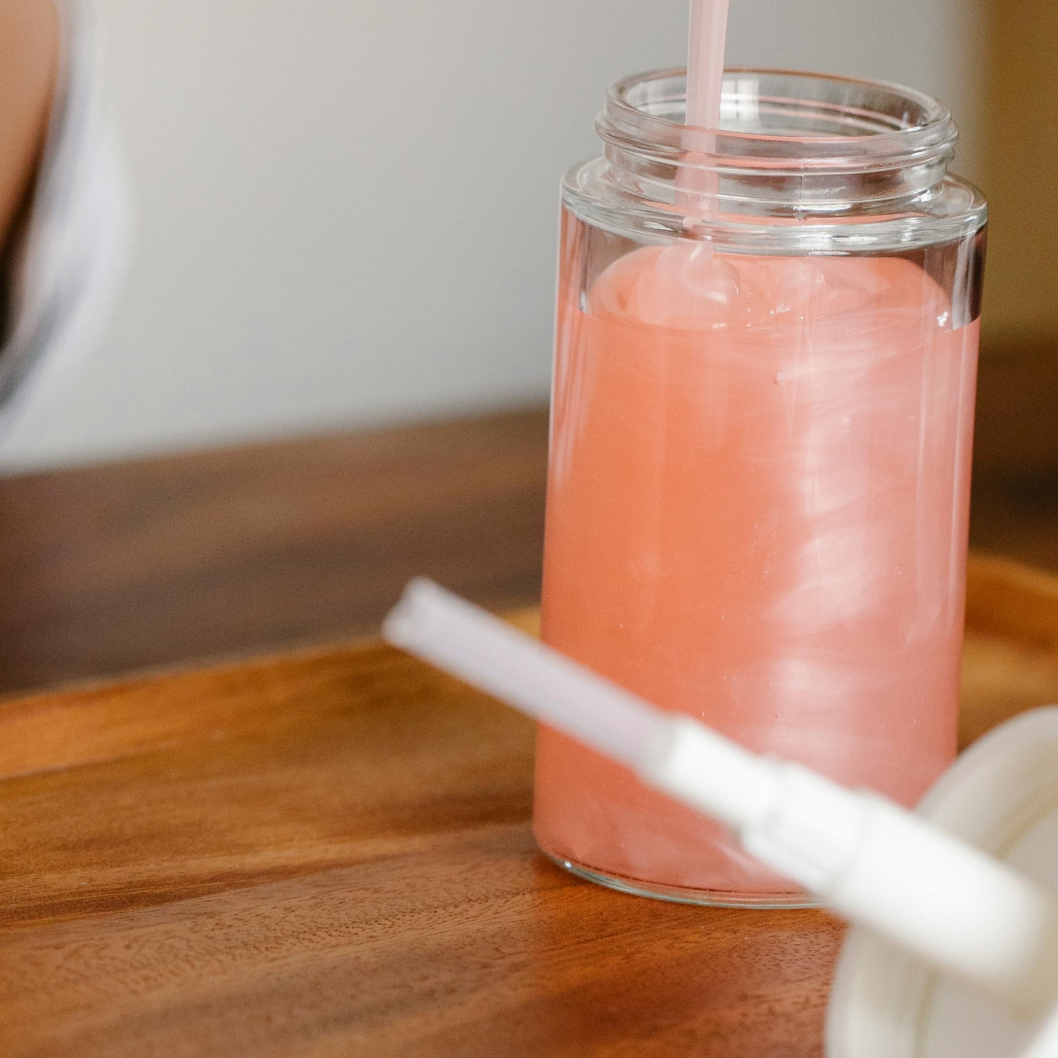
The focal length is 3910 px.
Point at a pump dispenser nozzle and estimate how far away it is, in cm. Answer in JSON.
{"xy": [1009, 937], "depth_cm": 49.9}
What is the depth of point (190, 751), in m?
0.650
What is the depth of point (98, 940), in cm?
56.5
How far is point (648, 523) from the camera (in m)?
0.591
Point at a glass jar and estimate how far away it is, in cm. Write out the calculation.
Position in the image: (758, 449)
Edges: (721, 895), (795, 77)
Size in pixels = sqrt((795 - 721)**2 + (895 - 77)**2) = 821 px
Physical size ~ 12.5 cm
Distance = focal length * physical size / size in pixels = 3910 * 12.5 / 821 = 59.5 cm
